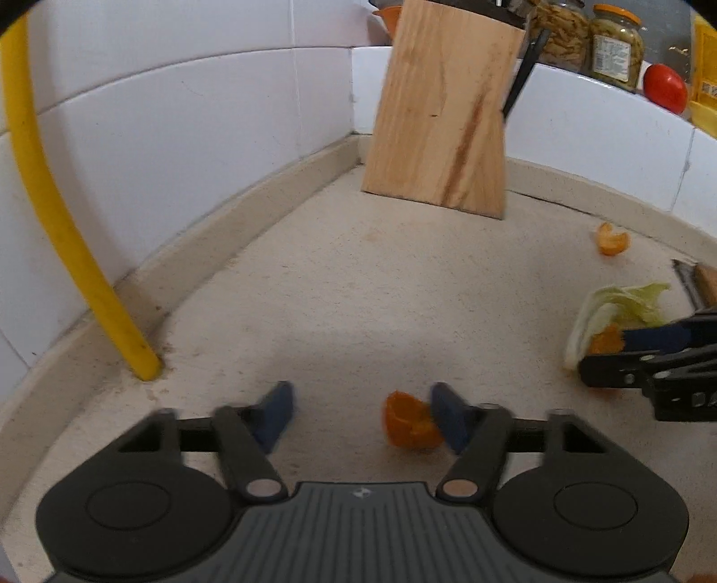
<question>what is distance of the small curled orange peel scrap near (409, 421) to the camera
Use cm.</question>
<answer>13.7 cm</answer>
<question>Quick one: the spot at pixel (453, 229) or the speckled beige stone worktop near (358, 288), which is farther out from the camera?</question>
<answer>the spot at pixel (453, 229)</answer>
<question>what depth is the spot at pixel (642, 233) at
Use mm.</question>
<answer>296 mm</answer>
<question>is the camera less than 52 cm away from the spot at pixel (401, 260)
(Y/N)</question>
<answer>Y</answer>
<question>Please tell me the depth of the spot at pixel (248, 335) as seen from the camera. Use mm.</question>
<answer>198 mm</answer>
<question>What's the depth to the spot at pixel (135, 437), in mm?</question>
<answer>73 mm</answer>
